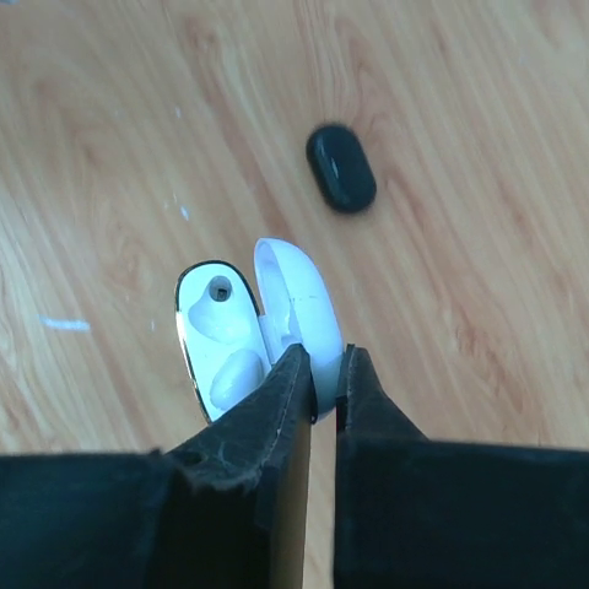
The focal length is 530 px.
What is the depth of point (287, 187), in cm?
37.6
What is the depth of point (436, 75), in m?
0.40
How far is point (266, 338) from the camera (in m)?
0.15
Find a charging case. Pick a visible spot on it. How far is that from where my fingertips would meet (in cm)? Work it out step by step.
Where the fingertips would meet: pixel (317, 355), depth ≈ 14.9 cm
Charging case: pixel (237, 340), depth ≈ 14.5 cm
Ahead = object depth − fingertip depth = 14.5 − 14.9 = -0.4 cm
Right of the fingertips ≈ -2.2 cm
Down from the fingertips ≈ -0.4 cm
Total distance = √(ahead² + right² + down²) = √((-0.4)² + (-2.2)² + (-0.4)²) = 2.3 cm
